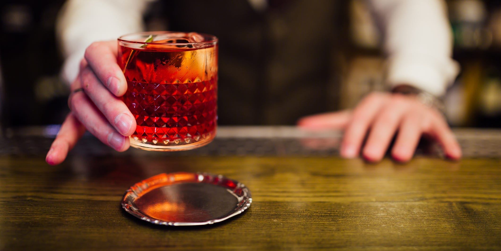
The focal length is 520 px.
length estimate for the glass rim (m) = 0.082
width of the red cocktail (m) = 0.092
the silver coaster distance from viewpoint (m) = 0.421
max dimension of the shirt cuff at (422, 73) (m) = 0.092
